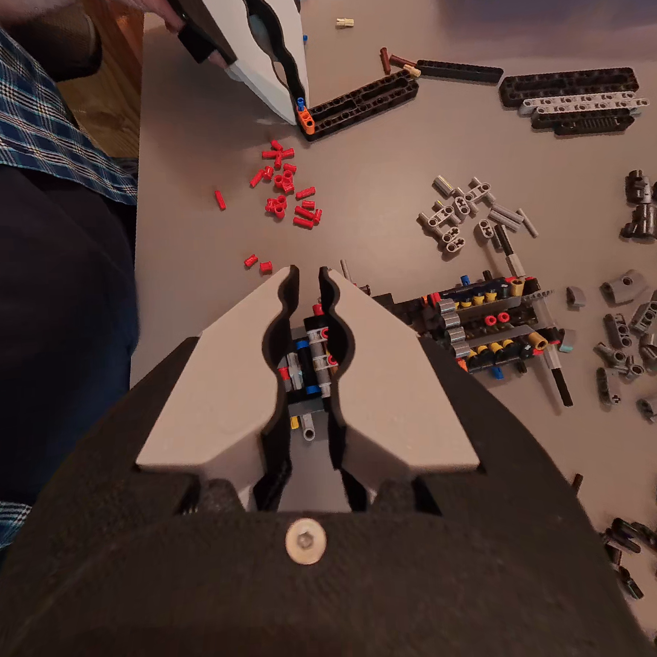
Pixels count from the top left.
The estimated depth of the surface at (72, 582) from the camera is 4.6 centimeters.
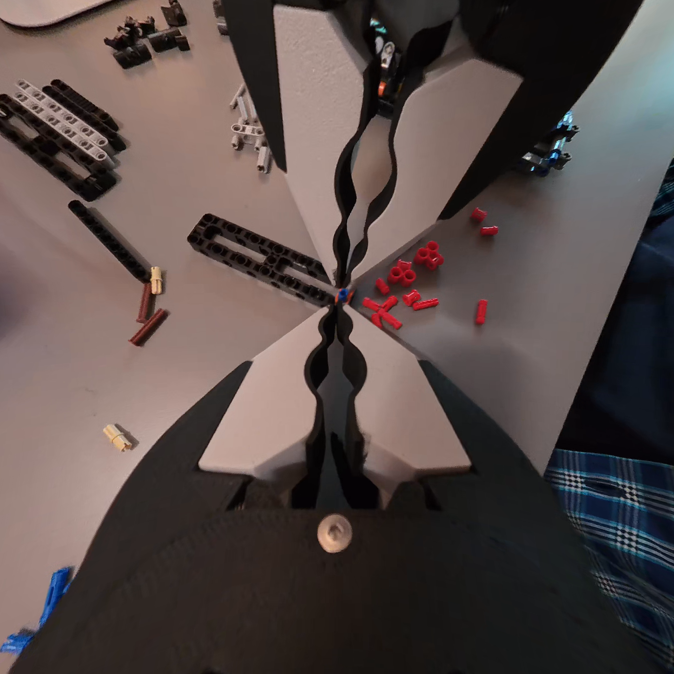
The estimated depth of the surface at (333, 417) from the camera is 15.0 centimeters.
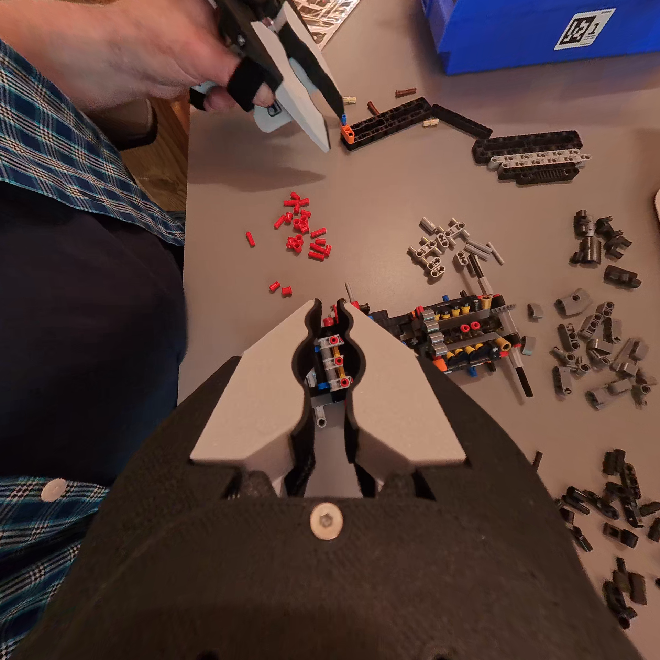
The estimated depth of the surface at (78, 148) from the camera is 21.5 centimeters.
